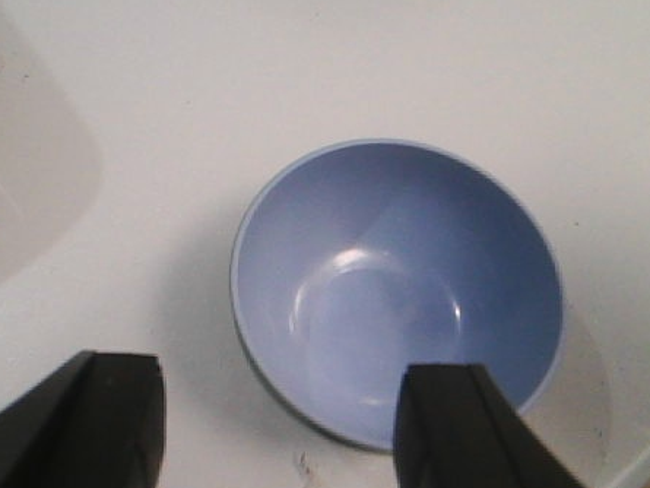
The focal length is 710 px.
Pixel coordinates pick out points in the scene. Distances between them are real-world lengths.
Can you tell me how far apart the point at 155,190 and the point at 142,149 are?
2.5 cm

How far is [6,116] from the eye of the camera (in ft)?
1.239

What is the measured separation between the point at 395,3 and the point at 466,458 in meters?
0.366

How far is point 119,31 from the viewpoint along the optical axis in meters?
0.400

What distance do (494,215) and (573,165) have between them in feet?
0.312

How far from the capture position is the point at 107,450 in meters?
0.092

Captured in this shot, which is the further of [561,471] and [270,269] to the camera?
[270,269]

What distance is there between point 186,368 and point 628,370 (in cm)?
21.3

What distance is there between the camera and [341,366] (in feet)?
1.060

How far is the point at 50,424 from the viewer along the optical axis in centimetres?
9.1

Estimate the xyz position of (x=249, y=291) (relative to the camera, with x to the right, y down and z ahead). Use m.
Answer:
(-0.031, 0.019, 0.286)

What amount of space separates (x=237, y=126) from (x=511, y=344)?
182 millimetres

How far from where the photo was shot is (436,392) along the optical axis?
0.106m

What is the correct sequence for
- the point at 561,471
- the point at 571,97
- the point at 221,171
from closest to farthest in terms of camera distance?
1. the point at 561,471
2. the point at 221,171
3. the point at 571,97

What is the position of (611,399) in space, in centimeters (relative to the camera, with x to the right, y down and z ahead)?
(13.5, 7.4, 35.0)

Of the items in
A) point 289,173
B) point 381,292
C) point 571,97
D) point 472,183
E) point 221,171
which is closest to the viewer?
point 289,173

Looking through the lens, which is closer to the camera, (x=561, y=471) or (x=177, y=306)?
(x=561, y=471)

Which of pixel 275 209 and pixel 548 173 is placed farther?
pixel 548 173

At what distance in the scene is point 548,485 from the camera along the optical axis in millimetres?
86

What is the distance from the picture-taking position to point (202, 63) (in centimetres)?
39.7

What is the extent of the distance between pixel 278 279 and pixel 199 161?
9.7 cm

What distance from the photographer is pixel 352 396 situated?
31.3 centimetres

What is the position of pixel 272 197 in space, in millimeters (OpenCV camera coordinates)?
(-22, -19, 296)
